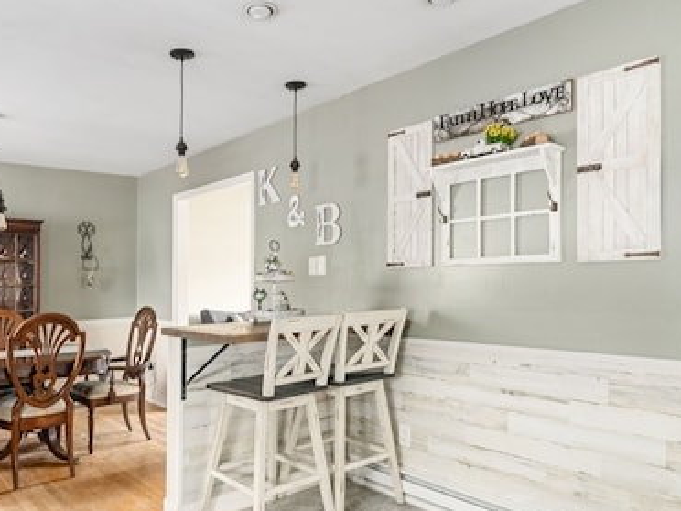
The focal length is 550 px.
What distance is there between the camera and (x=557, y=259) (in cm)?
262

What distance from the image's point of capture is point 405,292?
3215mm

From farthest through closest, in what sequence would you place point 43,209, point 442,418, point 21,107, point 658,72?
1. point 43,209
2. point 21,107
3. point 442,418
4. point 658,72

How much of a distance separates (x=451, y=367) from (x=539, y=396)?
46 cm

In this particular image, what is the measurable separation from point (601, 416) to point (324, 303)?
5.83ft

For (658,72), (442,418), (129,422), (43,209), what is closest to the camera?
(658,72)

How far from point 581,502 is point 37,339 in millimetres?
2940

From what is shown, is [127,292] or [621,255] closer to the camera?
[621,255]

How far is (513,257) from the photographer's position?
9.04 ft

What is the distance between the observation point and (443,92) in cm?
311

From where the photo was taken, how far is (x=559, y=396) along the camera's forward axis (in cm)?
256

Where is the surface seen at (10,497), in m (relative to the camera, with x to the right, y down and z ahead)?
(-1.89, 1.39, 2.86)

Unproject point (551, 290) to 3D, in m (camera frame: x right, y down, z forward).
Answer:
(0.93, 0.17, 2.64)

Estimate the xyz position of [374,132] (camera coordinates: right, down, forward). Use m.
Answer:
(0.18, -0.72, 3.45)

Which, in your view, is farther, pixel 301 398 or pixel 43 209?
pixel 43 209

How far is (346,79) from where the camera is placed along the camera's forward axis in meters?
3.40

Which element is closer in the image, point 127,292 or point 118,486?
point 118,486

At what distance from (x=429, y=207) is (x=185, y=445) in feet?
5.91

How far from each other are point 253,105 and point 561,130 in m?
1.97

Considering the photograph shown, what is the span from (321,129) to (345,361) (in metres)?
1.74

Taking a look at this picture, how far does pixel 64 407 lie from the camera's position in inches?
128

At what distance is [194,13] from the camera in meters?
2.50

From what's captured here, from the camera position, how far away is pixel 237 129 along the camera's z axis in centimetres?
430
